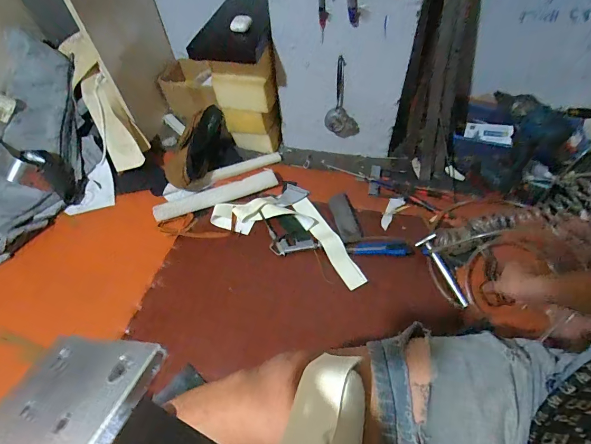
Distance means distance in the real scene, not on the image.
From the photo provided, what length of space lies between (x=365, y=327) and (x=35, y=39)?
135.9 centimetres

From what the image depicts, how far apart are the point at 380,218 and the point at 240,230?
373 mm

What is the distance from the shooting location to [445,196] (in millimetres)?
923

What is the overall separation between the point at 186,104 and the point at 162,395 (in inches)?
34.87

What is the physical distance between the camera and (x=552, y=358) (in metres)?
0.42

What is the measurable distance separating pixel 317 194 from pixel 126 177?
1.939 ft

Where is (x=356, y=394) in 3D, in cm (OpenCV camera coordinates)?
(6.4, 18.1, 35.1)

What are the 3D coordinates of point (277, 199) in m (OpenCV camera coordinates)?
(-0.050, -0.062, 0.928)

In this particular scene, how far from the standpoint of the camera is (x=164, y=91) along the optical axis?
1.12 metres

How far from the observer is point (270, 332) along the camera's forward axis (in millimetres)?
753

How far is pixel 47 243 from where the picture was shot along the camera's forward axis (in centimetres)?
88.3

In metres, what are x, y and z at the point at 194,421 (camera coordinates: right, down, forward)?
(-0.135, 0.266, 0.444)

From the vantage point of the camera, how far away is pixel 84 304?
799 millimetres

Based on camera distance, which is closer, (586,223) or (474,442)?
(474,442)

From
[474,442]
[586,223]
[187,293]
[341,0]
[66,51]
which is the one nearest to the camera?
[474,442]

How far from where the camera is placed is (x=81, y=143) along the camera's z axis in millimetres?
1022

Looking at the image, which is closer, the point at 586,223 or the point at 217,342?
the point at 217,342

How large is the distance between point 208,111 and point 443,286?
752mm

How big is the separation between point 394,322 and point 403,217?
0.944ft

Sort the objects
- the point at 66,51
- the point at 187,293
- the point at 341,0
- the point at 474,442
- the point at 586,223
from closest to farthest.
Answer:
the point at 474,442, the point at 341,0, the point at 187,293, the point at 586,223, the point at 66,51

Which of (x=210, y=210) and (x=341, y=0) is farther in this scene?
(x=210, y=210)

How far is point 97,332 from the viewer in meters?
0.77

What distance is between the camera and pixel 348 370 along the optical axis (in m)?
0.37
